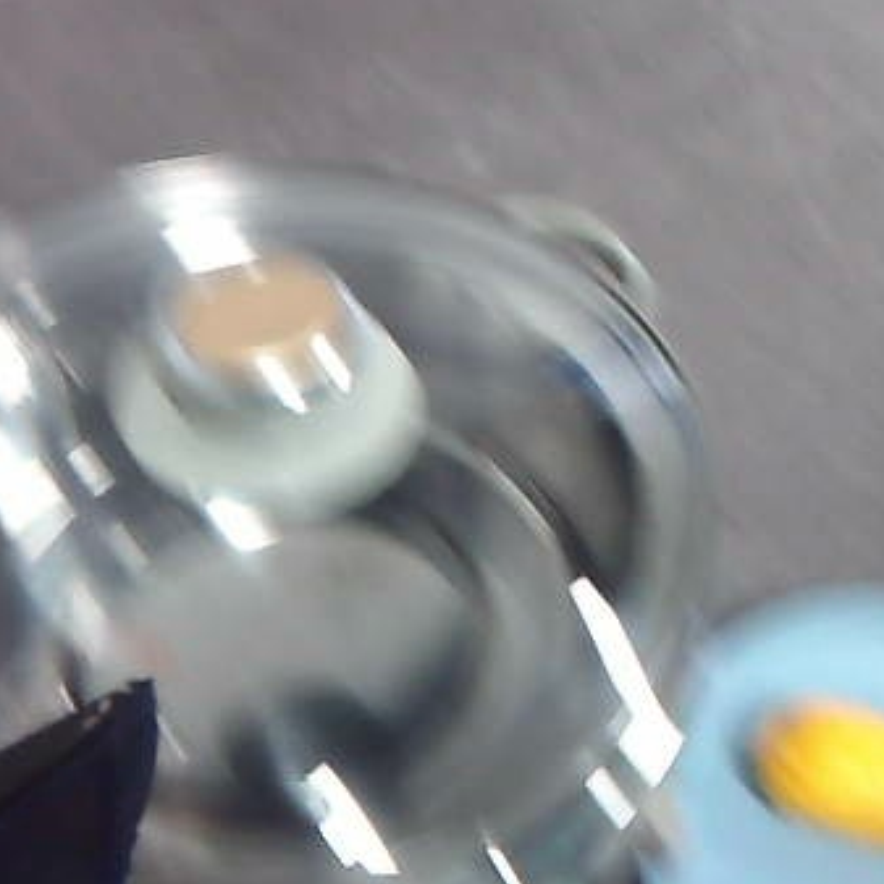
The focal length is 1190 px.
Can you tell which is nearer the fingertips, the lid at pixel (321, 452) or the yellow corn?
yellow corn

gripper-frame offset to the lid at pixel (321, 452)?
left: 56 mm, down: 23 mm and forward: 153 mm

